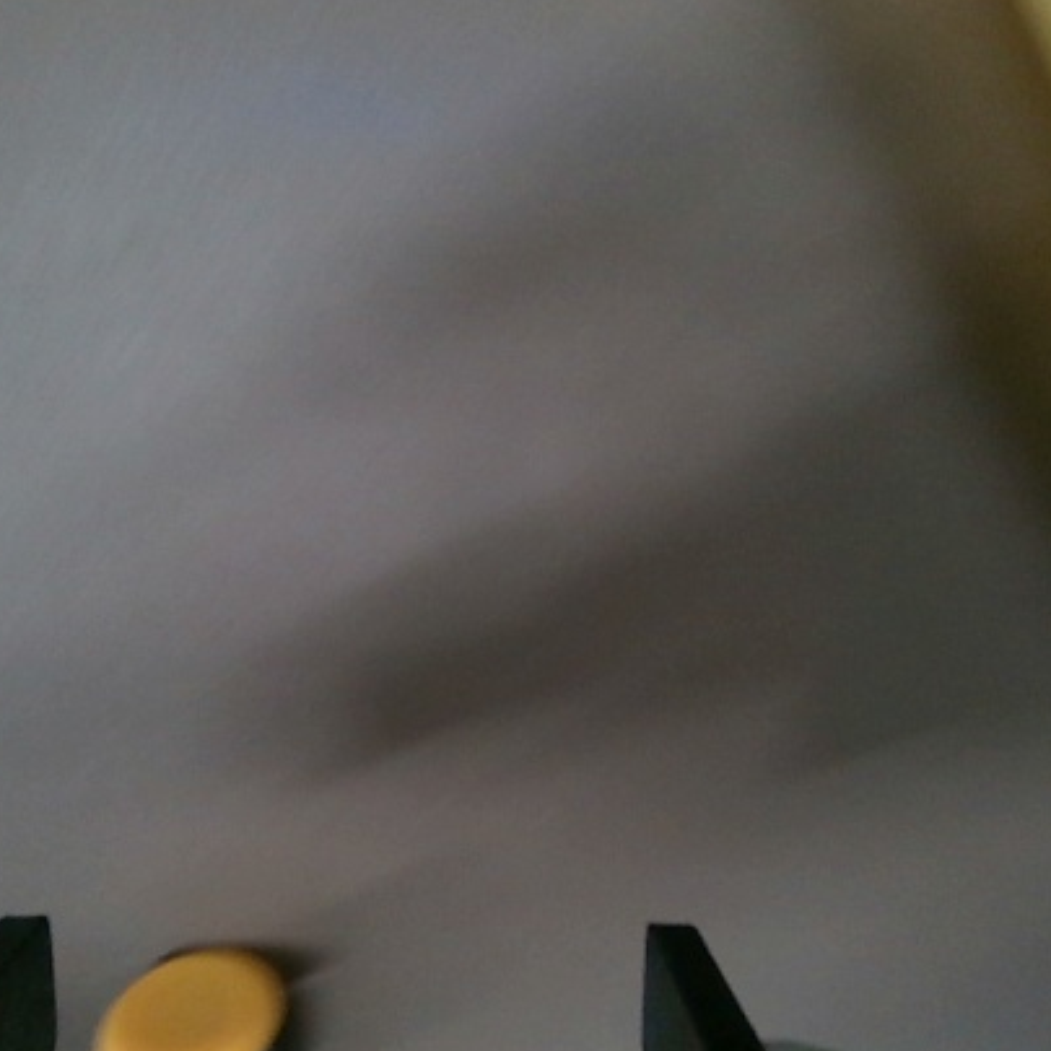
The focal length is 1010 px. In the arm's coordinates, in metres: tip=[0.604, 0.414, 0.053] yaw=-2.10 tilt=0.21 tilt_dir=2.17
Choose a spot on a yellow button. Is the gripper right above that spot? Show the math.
Yellow button: at (190, 1028)
Where the gripper would land: (397, 763)
Offset right in the picture ≈ -0.047 m
Offset up in the picture ≈ -0.059 m
Picture right, in the arm's axes = (cos(yaw), sin(yaw)) = (cos(-2.10), sin(-2.10)) = (-0.505, -0.863)
Picture up, in the arm's axes = (-sin(yaw), cos(yaw)) = (0.863, -0.505)
Move = offset right × picture right + offset up × picture up = -0.047 × (-0.505, -0.863) + (-0.059) × (0.863, -0.505) = (-0.027, 0.070) m
New position = tip + move = (0.604, 0.414) + (-0.027, 0.070) = (0.577, 0.484) m
Distance to move = √((-0.027)² + 0.070²) = 0.075 m
Lined up (within 0.02 m)? 0.075 ≥ 0.02, so no
